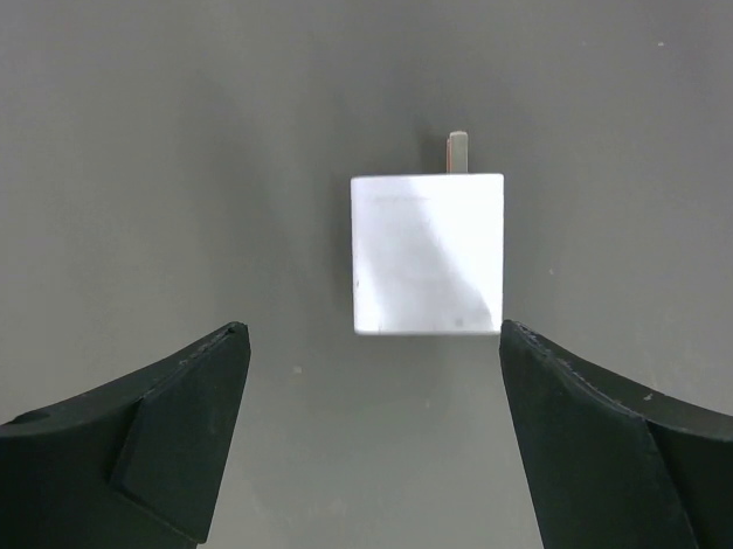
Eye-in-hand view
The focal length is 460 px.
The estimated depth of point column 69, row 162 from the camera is 8 in.
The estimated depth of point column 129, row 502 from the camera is 3 in.
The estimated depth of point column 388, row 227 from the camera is 6 in.
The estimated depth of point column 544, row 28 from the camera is 7 in.
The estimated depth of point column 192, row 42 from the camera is 7 in.
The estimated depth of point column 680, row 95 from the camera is 7 in.
